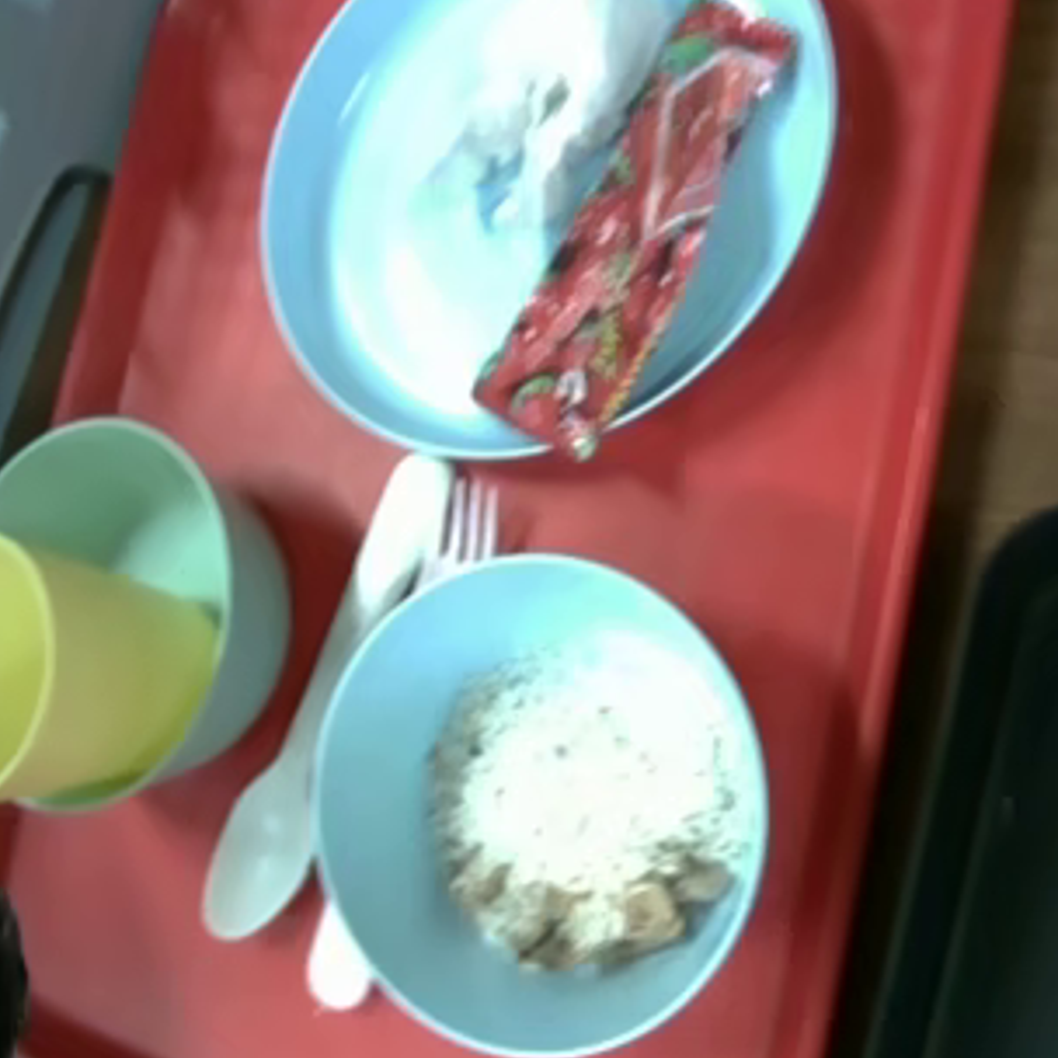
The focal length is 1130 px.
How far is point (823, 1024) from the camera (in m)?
0.269
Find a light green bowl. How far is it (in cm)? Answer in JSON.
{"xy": [99, 495], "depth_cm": 37.5}
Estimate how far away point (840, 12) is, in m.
0.321
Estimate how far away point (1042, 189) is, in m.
0.293
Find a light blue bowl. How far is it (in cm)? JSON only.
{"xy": [523, 603], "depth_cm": 29.5}
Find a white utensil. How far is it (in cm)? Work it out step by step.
Pixel: (262, 861)
Edges: (232, 938), (414, 456)
Size in pixels = √((414 − 232)² + (938 − 456)²) = 515 px
Physical size ≈ 15.5 cm
Depth = focal length × physical size / size in pixels = 1130 × 15.5 / 515 = 34.0 cm
